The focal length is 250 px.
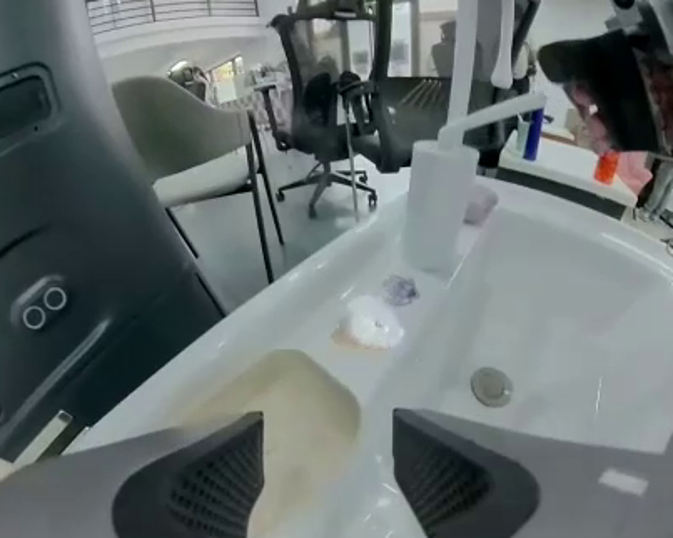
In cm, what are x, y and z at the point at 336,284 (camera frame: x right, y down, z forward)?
(0.0, 1.4, 21.8)

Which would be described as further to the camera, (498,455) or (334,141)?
(334,141)

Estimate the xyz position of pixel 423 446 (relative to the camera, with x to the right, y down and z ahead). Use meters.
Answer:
(0.027, 0.055, 0.065)

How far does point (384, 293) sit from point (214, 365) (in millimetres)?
148

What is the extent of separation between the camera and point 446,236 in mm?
224

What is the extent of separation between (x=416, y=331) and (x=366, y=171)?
6.171 ft

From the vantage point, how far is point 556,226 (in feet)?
0.977

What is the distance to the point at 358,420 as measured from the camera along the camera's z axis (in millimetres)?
138

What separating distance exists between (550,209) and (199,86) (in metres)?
3.050

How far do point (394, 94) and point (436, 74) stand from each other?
0.141m

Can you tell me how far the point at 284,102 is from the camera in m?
1.256

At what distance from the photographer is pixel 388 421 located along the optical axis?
14.2 centimetres

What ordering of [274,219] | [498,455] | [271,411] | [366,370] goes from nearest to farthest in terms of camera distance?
1. [498,455]
2. [271,411]
3. [366,370]
4. [274,219]

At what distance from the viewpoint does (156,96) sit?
17.76 inches

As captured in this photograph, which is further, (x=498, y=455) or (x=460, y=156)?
(x=460, y=156)

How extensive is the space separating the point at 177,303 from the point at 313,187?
1680mm

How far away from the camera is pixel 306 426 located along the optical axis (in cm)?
13.3

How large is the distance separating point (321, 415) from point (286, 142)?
4.956 ft

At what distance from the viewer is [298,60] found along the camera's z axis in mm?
970

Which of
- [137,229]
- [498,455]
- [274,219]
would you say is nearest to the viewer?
[498,455]

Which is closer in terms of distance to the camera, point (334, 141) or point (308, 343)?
point (308, 343)

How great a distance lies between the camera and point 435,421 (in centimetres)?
7.0

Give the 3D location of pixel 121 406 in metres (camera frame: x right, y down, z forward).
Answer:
(-0.141, 0.087, 0.119)
